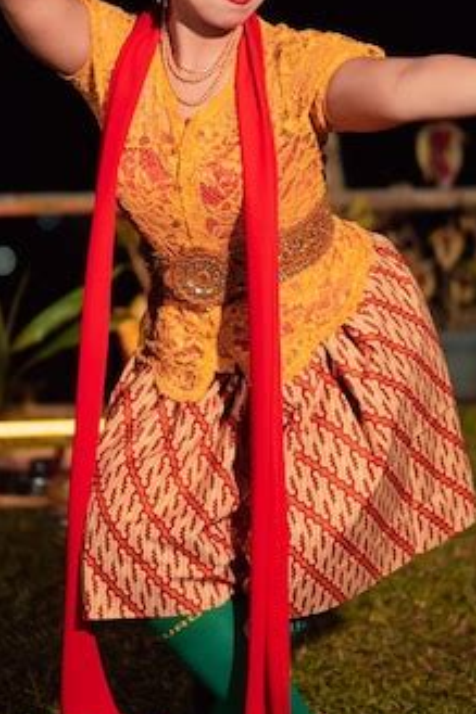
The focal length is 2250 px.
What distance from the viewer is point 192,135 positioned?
11.7 feet

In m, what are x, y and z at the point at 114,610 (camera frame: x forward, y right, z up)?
(3.64, -0.20, -0.41)

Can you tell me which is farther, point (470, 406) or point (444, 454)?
point (470, 406)

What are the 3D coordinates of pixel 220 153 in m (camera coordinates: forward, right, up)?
(3.57, -0.03, 0.32)

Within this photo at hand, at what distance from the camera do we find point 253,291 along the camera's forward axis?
352 centimetres

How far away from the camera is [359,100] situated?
11.4 feet

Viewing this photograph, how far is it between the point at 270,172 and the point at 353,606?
1.63 m

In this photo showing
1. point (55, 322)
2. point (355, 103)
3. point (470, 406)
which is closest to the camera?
point (355, 103)

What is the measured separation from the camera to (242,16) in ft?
11.6

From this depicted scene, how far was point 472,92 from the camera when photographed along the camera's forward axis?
328 cm

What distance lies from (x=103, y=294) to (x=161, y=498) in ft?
1.13

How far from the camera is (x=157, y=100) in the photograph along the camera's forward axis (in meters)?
3.60

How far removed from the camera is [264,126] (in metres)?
3.52

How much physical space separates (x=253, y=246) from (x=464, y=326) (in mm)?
4102

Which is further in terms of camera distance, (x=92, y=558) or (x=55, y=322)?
(x=55, y=322)

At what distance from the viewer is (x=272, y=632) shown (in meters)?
3.54

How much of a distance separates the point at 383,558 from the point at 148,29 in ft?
3.11

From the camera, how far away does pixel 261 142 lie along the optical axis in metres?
3.52

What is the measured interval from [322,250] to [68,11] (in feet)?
1.91

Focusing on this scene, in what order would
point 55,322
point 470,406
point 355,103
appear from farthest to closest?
point 470,406, point 55,322, point 355,103

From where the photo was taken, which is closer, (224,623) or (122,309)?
(224,623)

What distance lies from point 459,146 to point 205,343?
4038 millimetres

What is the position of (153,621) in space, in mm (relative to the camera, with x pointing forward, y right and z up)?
(3716, -139, -435)
